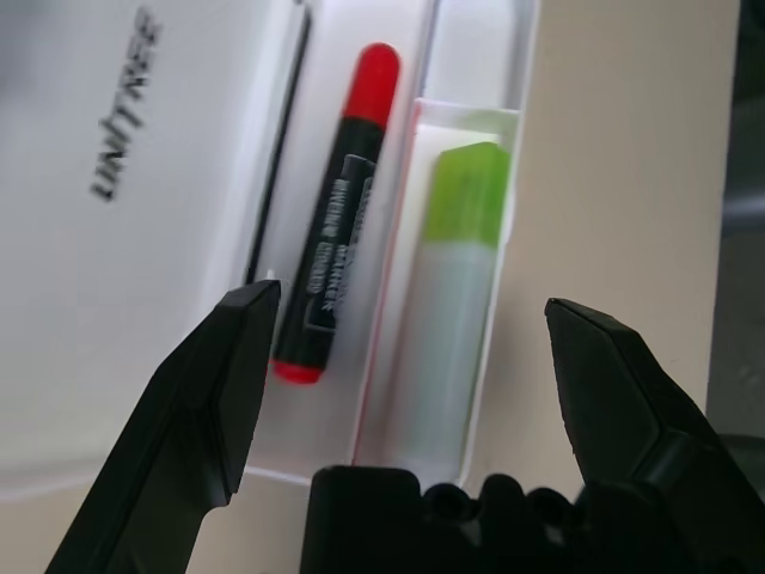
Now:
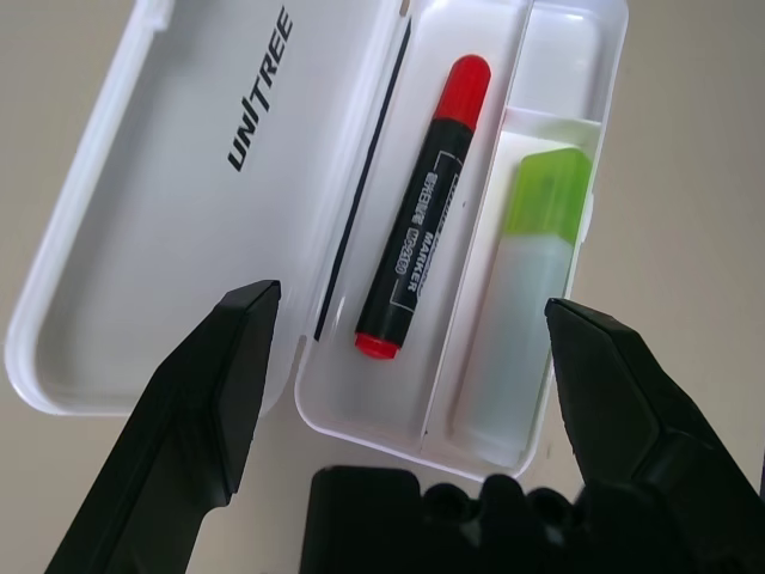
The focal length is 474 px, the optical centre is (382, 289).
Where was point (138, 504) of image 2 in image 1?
on the gripper
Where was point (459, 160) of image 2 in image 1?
[371, 162]
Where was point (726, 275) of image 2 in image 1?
[656, 266]
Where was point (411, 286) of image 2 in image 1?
[327, 305]
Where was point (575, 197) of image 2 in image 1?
[494, 197]
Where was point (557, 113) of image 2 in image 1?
[475, 101]
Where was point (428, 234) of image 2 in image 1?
[342, 247]
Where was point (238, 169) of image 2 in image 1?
[108, 200]
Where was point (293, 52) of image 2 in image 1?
[166, 60]
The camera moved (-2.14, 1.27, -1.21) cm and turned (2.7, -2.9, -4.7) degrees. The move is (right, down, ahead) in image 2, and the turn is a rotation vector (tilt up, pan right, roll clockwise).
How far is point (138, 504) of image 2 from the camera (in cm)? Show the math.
Same point in image 1: it moves with the camera, so can't triangulate
Estimated depth ≈ 6.4 cm
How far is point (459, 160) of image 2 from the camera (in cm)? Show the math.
Same point in image 1: (371, 162)
Lens distortion: small
With the camera's turn undone = (371, 162) rotated by (-2.7, 2.9, 4.7) degrees = (404, 186)
Disparity in x = 404 − 459 = -55 px
Pixels from centre = 404 − 382 = 22 px
Depth = (focal length × move right − pixels from centre × move ahead) / disparity = (474 × (-2.14) − 22 × (-1.21)) / (-55) = (-1014.36 − (-26.62)) / (-55) = -987.74 / (-55) = 18.0 cm
